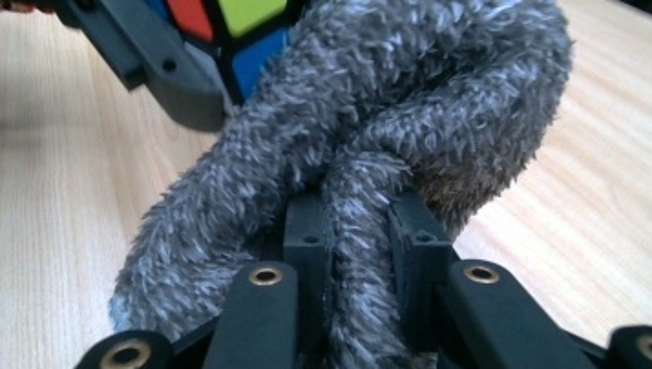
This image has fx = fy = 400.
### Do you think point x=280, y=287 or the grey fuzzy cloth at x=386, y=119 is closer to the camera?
Point x=280, y=287

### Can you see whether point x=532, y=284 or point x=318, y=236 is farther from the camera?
Point x=532, y=284

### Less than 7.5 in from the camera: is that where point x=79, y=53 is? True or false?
False

